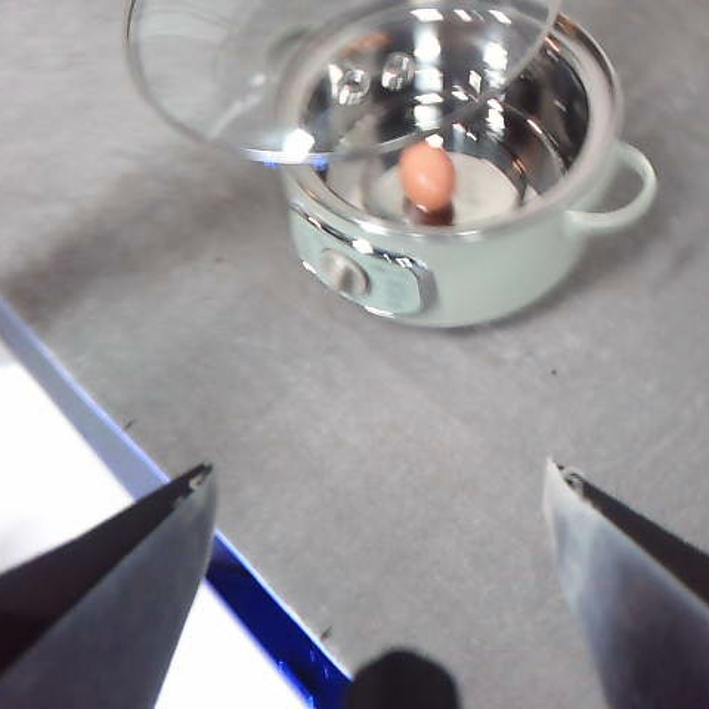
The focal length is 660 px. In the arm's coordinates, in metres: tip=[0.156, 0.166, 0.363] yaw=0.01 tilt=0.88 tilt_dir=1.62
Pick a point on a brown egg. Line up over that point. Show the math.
Brown egg: pixel (426, 176)
Spot straight below the gripper: (415, 662)
Offset right in the picture ≈ 0.011 m
Offset up in the picture ≈ 0.319 m
Picture right, in the arm's axes = (cos(yaw), sin(yaw)) = (cos(0.01), sin(0.01)) = (1.000, 0.010)
Picture up, in the arm's axes = (-sin(yaw), cos(yaw)) = (-0.010, 1.000)
Move = offset right · picture right + offset up · picture up = 0.011 · (1.000, 0.010) + 0.319 · (-0.010, 1.000) = (0.008, 0.319) m
Goal = tip + move = (0.156, 0.166) + (0.008, 0.319) = (0.164, 0.485) m
Distance to move = √(0.008² + 0.319²) = 0.319 m
Lined up already (within 0.02 m)? 0.319 ≥ 0.02, so no
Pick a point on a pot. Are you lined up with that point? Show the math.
Pot: pixel (485, 282)
Spot straight below the gripper: (415, 662)
Offset right in the picture ≈ 0.049 m
Offset up in the picture ≈ 0.228 m
Picture right, in the arm's axes = (cos(yaw), sin(yaw)) = (cos(0.01), sin(0.01)) = (1.000, 0.010)
Picture up, in the arm's axes = (-sin(yaw), cos(yaw)) = (-0.010, 1.000)
Move = offset right · picture right + offset up · picture up = 0.049 · (1.000, 0.010) + 0.228 · (-0.010, 1.000) = (0.047, 0.228) m
Goal = tip + move = (0.156, 0.166) + (0.047, 0.228) = (0.203, 0.394) m
Distance to move = √(0.047² + 0.228²) = 0.233 m
Lined up (within 0.02 m)? 0.233 ≥ 0.02, so no
